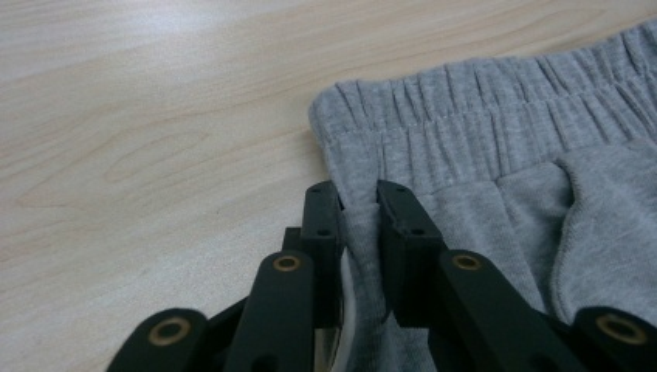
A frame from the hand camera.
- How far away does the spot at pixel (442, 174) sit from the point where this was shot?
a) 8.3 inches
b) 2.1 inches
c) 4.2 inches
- c
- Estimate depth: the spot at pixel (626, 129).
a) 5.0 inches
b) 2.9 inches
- a
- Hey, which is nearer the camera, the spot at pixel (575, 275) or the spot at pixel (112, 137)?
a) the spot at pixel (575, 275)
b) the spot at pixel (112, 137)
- a
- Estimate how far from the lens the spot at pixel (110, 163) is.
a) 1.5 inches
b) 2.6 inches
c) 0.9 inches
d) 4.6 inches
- d
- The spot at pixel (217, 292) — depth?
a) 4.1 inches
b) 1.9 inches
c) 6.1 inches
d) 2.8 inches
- a
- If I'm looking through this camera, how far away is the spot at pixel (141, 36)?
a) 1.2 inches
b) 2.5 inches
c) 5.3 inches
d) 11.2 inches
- c
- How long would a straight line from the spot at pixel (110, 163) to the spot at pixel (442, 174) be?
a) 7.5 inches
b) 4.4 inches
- b
